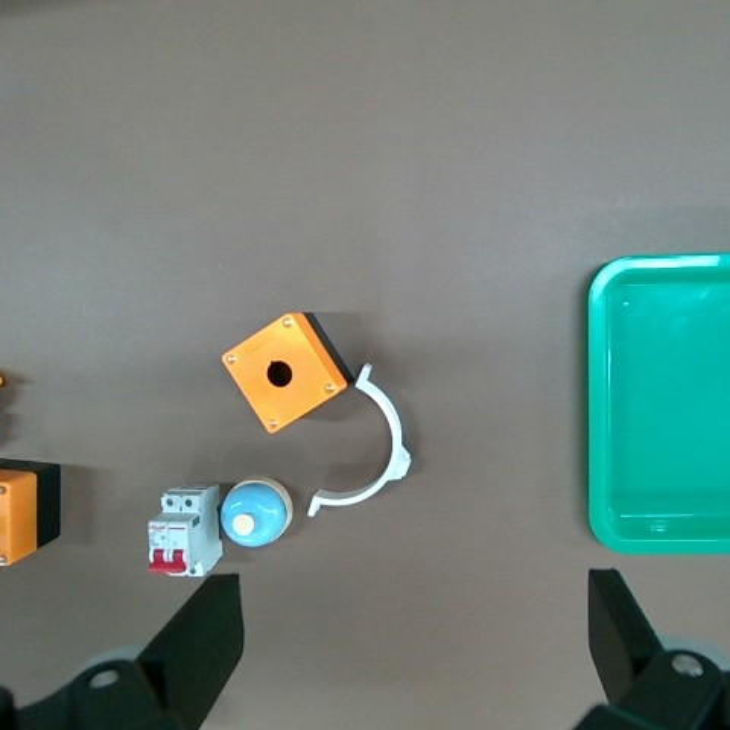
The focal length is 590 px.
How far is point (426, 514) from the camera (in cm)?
55.9
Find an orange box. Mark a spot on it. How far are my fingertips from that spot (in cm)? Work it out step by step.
Where the fingertips would meet: pixel (415, 581), depth ≈ 16.4 cm
Orange box: pixel (286, 368), depth ≈ 49.7 cm
Ahead = object depth − fingertip depth = 49.7 − 16.4 = 33.3 cm
Right of the fingertips ≈ -13.0 cm
Down from the fingertips ≈ -5.9 cm
Distance = √(ahead² + right² + down²) = √(33.3² + (-13.0)² + (-5.9)²) = 36.2 cm
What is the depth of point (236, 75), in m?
0.523
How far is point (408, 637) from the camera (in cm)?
57.5
